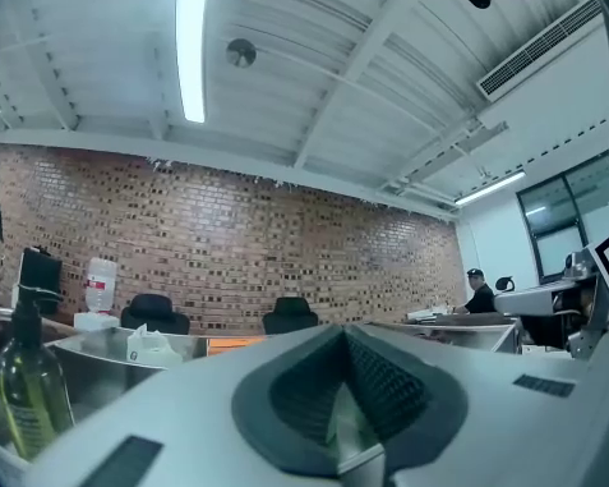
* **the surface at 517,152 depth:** 2.19 m.
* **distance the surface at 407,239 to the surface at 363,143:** 2.24 m.
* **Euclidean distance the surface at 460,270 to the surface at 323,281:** 4.12 m.
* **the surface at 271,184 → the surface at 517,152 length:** 5.05 m.
